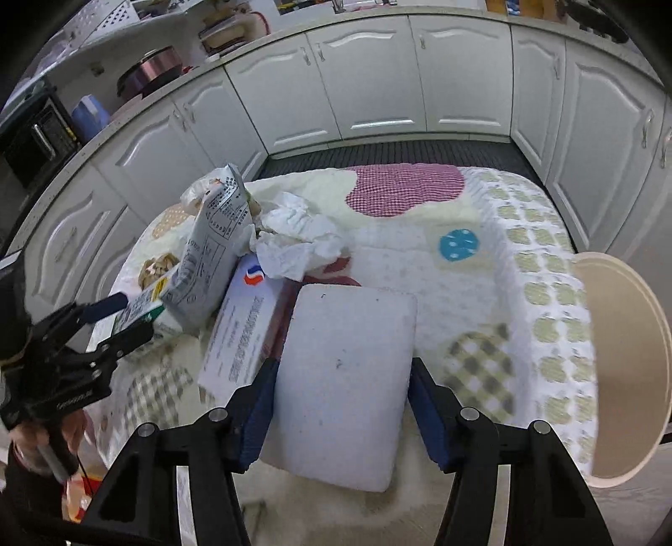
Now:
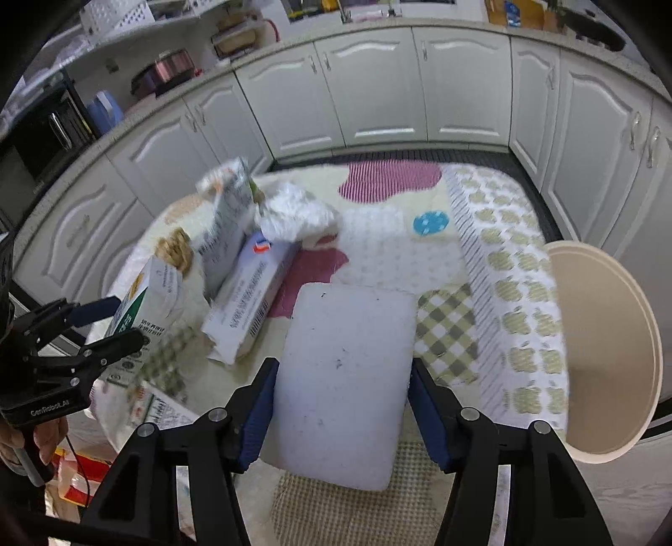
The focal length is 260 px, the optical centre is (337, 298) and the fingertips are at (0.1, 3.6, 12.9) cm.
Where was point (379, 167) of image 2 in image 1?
[390, 171]
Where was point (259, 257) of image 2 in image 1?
[254, 291]
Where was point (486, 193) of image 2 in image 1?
[516, 206]
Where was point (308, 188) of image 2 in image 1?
[310, 198]
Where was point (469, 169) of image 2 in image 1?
[493, 174]
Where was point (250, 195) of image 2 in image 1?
[245, 205]
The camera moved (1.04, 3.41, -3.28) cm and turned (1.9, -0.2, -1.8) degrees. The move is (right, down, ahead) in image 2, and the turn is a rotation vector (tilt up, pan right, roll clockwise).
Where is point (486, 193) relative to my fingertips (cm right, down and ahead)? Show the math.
Same point in image 1: (516, 206)
Lens distortion: too large to triangulate
Estimated depth ≈ 20.7 cm
Right of the camera ≈ 14.5 cm
Down from the camera ≈ -10.2 cm
From the fingertips = (right, down, depth) - fingertips = (14.5, -10.2, 20.7) - (0.1, 3.6, 12.9) = (14.4, -13.8, 7.8) cm
Between the fingers? no
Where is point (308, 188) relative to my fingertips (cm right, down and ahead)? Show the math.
Same point in image 1: (310, 198)
Lens distortion: too large to triangulate
Estimated depth ≈ 28.2 cm
Right of the camera ≈ -3.4 cm
Down from the camera ≈ -12.7 cm
From the fingertips = (right, down, depth) - fingertips = (-3.4, -12.7, 28.2) - (0.1, 3.6, 12.9) = (-3.5, -16.3, 15.3) cm
Between the fingers? no
